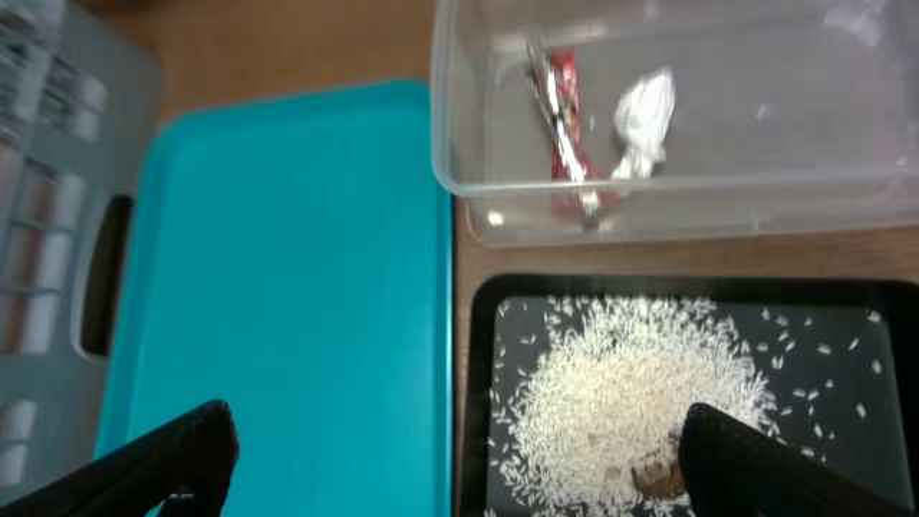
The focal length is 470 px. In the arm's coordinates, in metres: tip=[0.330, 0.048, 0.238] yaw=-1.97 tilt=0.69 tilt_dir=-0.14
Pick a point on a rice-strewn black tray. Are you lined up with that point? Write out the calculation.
Rice-strewn black tray: pixel (840, 306)
Where the gripper would land, going straight down: (530, 385)
Gap right in the image ~ 0.199 m
Gap up in the image ~ 0.051 m
Image right, in the arm's axes = (cos(yaw), sin(yaw)) = (cos(-1.97), sin(-1.97)) = (-0.389, -0.921)
Image up, in the arm's axes = (-sin(yaw), cos(yaw)) = (0.921, -0.389)
Move = gap right * image right + gap up * image up = 0.199 * (-0.389, -0.921) + 0.051 * (0.921, -0.389) = (-0.030, -0.203) m
Goal = tip + move = (0.330, 0.048) + (-0.030, -0.203) = (0.300, -0.155) m
Distance to move = sqrt((-0.030)**2 + (-0.203)**2) = 0.205 m
Lined up (within 0.02 m)? 0.205 >= 0.02, so no
